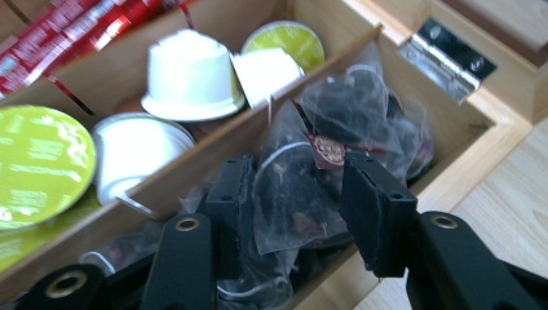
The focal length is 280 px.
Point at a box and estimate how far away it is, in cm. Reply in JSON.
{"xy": [480, 128], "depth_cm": 12.4}
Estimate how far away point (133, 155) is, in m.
0.12
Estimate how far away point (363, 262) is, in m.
0.09
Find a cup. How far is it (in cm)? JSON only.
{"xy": [194, 93], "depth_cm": 13.0}
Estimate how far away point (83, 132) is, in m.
0.12
